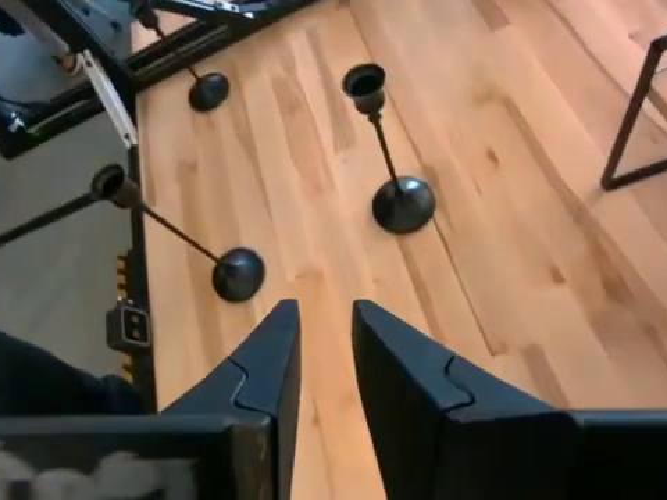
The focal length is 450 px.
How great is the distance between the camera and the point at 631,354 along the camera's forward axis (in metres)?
0.401

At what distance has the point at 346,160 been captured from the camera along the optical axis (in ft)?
1.833

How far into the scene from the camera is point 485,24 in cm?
57.3

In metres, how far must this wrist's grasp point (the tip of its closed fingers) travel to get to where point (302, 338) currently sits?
0.388

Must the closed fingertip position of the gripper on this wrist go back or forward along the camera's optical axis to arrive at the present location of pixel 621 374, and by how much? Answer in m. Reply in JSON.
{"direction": "forward", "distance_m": 0.288}

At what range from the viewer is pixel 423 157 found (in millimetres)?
529

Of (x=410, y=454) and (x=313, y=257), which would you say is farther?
(x=313, y=257)

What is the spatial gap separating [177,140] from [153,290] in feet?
0.776

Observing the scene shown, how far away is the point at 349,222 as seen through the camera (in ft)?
1.722

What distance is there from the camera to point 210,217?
587 mm

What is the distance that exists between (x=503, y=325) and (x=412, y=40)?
385 mm

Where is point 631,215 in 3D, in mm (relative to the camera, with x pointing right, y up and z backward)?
(276, 32, -442)

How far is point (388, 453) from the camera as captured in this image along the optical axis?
82mm

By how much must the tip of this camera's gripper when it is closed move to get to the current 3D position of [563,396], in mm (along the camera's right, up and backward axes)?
(195, -108, -293)

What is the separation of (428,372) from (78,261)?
201.2 centimetres

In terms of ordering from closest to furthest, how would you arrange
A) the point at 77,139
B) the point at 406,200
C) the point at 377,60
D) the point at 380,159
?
the point at 406,200 → the point at 380,159 → the point at 377,60 → the point at 77,139

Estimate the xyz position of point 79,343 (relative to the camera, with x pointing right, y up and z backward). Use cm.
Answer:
(-95.1, -35.2, -160.7)

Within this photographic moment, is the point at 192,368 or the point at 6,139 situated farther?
the point at 6,139

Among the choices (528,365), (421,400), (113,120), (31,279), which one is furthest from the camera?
(31,279)

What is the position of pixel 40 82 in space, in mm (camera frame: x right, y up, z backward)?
(-1632, 936, -2352)

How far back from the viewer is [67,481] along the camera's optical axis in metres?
0.032

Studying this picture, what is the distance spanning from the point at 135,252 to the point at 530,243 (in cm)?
48.9

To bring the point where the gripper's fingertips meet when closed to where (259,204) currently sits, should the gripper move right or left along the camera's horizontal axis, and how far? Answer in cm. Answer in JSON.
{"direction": "left", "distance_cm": 9.6}

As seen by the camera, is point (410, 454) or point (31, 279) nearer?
point (410, 454)

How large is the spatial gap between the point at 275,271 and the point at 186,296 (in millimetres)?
122

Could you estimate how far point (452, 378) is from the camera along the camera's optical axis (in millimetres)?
69

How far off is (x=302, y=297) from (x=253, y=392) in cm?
44.5
